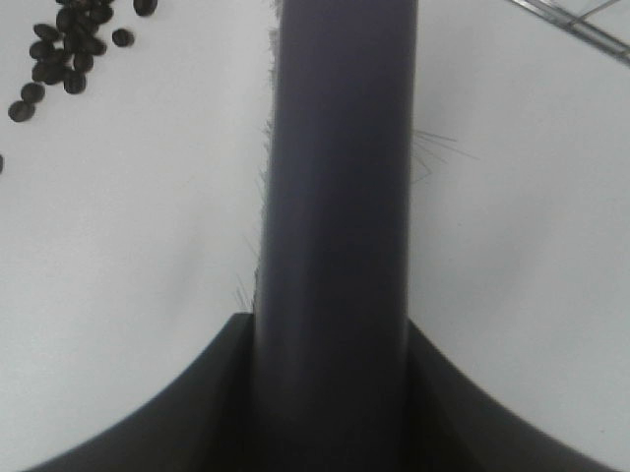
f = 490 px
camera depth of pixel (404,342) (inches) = 4
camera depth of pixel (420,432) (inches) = 3
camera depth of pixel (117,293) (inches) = 9
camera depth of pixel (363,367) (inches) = 3
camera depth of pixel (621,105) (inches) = 10
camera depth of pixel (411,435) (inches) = 3
